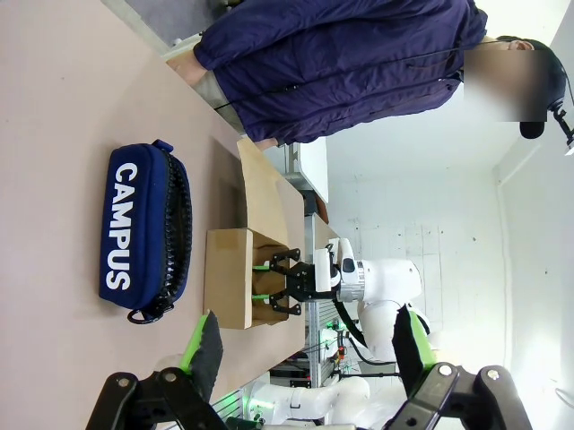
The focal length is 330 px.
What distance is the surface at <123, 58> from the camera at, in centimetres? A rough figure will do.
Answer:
39 cm from the camera.
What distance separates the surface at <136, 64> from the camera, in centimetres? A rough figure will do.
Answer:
The surface at <136, 64> sits about 42 cm away.
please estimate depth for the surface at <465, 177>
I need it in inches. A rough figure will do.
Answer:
About 127 in from the camera.
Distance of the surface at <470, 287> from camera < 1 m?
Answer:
Nope
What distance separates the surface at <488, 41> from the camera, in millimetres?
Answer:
604 mm from the camera.
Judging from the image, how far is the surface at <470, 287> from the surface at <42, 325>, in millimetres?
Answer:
approx 3687 mm
